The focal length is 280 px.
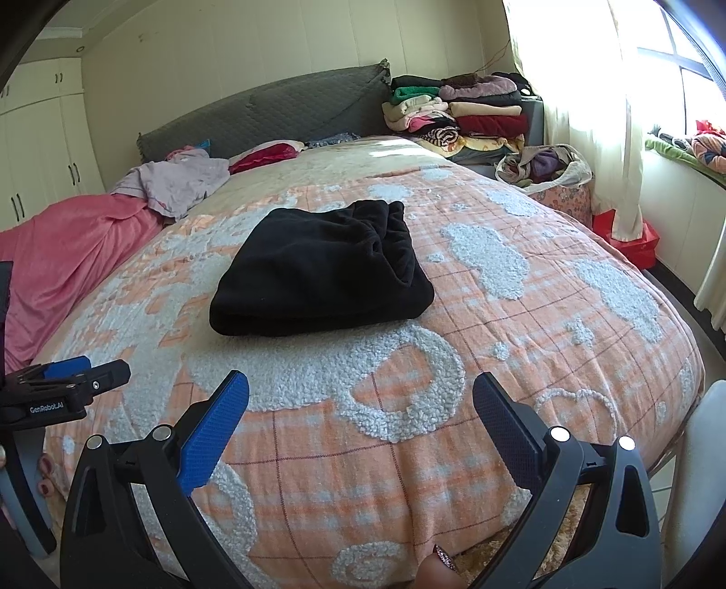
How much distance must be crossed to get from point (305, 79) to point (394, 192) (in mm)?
1881

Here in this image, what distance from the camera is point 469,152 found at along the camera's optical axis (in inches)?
56.18

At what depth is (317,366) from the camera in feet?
0.729

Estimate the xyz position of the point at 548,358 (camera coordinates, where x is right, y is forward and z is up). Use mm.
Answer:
(151, 184, -50)

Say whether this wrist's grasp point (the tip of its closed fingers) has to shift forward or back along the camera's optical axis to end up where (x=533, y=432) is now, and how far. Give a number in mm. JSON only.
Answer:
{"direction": "back", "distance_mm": 66}

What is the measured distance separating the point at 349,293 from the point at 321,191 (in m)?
0.529

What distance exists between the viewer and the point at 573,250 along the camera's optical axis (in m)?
0.296

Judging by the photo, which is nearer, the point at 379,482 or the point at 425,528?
the point at 425,528

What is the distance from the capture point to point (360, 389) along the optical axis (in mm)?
200

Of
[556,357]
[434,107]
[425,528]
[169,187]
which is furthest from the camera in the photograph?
[434,107]

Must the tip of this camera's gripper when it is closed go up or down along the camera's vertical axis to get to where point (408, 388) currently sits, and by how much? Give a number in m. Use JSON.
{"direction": "down", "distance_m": 0.030}

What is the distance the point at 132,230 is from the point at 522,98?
221.1cm

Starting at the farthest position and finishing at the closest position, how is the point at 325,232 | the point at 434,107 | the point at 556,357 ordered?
the point at 434,107, the point at 325,232, the point at 556,357

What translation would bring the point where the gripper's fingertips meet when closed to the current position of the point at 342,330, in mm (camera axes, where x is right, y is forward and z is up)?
(-18, 120, 7)

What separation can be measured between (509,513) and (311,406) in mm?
164

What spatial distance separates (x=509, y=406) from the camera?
7.9cm

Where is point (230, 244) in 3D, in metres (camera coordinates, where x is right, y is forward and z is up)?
(-0.244, 0.475, 0.099)

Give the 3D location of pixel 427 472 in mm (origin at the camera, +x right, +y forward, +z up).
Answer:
(42, 147, -111)

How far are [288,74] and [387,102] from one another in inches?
33.83

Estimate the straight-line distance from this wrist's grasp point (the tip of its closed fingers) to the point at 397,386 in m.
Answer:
0.080

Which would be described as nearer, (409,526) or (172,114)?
(409,526)

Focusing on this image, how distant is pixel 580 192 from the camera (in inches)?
39.85

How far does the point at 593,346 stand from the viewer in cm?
18.2

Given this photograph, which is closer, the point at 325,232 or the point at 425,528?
the point at 425,528

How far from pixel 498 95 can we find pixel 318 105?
1.285 metres

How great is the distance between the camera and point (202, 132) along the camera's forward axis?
1.658 m

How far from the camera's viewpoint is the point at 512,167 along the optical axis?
1259 millimetres
